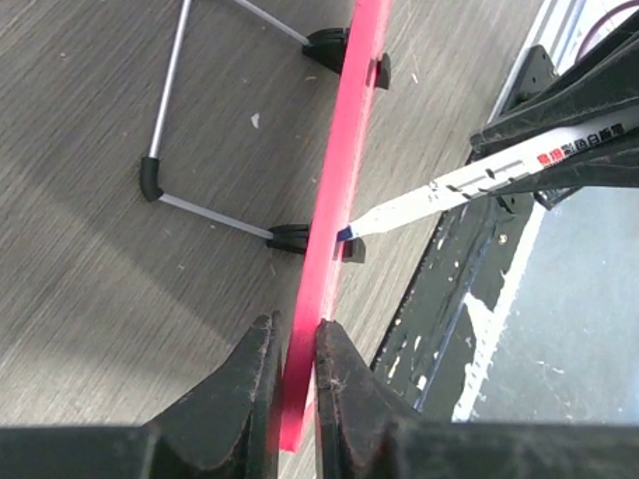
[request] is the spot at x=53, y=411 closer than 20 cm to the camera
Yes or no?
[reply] no
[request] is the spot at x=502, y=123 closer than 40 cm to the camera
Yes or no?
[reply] yes
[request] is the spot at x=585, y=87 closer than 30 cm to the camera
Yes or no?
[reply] yes
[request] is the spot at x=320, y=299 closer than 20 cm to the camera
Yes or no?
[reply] yes
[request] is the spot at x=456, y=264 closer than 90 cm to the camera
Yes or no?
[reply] yes
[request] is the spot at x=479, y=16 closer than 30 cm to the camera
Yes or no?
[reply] no
